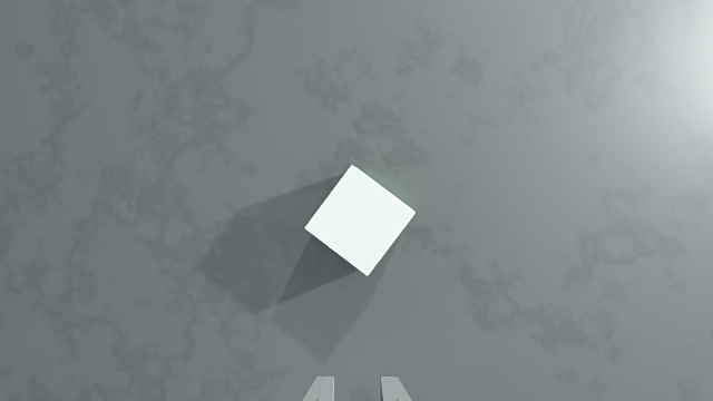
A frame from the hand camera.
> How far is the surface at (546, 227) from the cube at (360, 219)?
It comes to 9.3 centimetres.
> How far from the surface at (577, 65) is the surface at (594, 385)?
It's about 15.2 centimetres.
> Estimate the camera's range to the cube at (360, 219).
22.6 centimetres, roughly.
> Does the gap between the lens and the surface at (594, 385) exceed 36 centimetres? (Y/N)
N
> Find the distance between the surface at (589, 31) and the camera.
Close to 25.0 centimetres.
